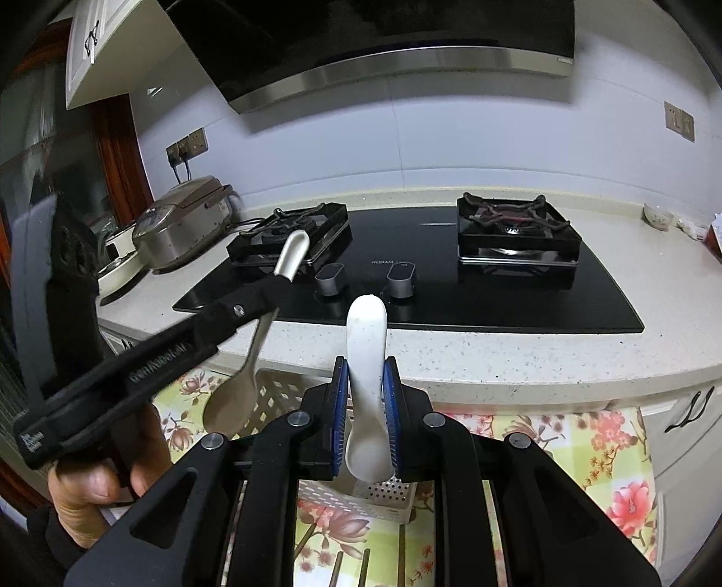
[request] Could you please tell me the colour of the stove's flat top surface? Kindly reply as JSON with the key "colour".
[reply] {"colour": "black"}
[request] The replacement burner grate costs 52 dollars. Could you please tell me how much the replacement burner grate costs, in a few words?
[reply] 52 dollars
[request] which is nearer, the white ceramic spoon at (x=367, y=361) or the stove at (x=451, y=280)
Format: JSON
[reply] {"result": "white ceramic spoon"}
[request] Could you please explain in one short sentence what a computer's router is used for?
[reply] A router directs data between networks, such as between a home network and the internet.
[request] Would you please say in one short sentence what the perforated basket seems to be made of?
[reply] The basket seems to be made of plastic.
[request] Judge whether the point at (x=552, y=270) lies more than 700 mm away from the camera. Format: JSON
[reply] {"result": false}
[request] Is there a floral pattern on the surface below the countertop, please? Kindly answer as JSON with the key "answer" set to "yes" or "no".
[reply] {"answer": "yes"}
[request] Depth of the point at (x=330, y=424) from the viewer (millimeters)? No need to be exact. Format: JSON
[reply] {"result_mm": 77}
